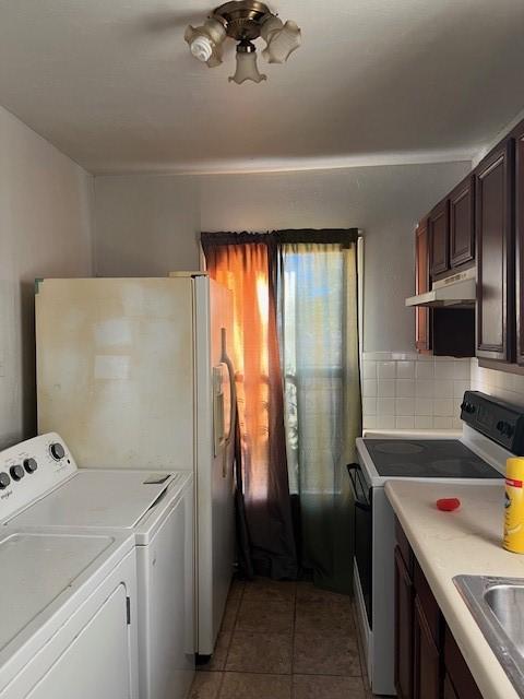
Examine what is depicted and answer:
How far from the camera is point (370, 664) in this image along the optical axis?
6.93ft

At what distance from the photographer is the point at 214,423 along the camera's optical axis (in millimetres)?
2301

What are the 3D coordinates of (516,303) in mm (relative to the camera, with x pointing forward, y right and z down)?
(1567, 777, -141)

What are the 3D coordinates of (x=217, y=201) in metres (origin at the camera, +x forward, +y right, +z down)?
(3.04, -0.26, -0.87)

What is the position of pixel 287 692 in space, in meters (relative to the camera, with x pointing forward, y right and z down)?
(2.14, 0.11, 1.43)

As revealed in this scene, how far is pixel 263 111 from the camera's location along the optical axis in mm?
2191

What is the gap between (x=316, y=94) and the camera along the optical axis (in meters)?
2.04

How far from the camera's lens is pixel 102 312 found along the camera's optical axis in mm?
2234

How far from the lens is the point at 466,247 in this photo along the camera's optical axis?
2021 millimetres

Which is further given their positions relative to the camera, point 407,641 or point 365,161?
point 365,161

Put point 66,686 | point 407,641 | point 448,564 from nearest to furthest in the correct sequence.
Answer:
1. point 66,686
2. point 448,564
3. point 407,641

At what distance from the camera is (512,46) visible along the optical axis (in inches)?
67.2

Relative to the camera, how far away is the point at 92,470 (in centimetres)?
225

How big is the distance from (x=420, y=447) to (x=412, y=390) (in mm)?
464

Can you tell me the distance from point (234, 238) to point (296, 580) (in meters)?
2.03

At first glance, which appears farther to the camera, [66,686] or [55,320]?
[55,320]

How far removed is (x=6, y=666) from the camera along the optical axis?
3.04ft

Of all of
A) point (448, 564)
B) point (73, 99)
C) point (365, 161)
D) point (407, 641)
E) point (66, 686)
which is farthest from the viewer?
point (365, 161)

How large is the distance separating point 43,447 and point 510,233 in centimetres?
187

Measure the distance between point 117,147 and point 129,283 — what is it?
0.86 metres

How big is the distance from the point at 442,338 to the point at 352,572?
1.42m

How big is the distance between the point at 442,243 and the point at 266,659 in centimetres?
206

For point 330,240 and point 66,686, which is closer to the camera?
point 66,686
